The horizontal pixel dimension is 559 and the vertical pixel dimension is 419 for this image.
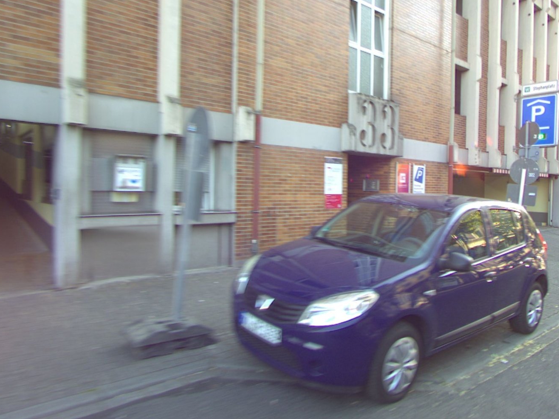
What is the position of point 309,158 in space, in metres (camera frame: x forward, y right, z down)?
(8.08, 0.57, -0.95)

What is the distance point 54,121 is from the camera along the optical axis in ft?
17.8

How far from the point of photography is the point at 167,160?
6290 mm

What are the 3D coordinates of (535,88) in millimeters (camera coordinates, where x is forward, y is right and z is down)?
(13109, 8165, -3721)

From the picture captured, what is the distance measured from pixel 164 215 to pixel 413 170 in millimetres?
6428

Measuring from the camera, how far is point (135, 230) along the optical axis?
625cm

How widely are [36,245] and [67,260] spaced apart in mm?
2186

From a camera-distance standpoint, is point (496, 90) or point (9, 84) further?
point (496, 90)

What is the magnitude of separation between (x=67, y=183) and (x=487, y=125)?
12016 millimetres

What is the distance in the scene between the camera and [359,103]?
338 inches

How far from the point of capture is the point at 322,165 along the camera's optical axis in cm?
829

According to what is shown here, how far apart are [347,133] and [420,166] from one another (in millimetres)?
2896

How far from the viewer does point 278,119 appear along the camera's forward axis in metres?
7.56

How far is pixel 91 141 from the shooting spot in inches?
235

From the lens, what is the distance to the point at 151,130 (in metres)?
6.22

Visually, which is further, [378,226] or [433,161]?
[433,161]

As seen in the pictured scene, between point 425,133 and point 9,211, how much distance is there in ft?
33.2

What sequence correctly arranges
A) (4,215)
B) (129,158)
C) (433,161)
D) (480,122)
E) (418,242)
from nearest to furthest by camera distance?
(418,242)
(129,158)
(4,215)
(433,161)
(480,122)

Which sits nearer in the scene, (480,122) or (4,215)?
(4,215)

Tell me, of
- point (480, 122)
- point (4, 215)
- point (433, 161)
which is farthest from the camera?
point (480, 122)

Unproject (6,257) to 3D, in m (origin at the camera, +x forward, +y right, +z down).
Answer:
(6.47, -4.11, 0.69)

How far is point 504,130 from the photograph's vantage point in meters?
13.7

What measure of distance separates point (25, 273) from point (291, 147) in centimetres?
461
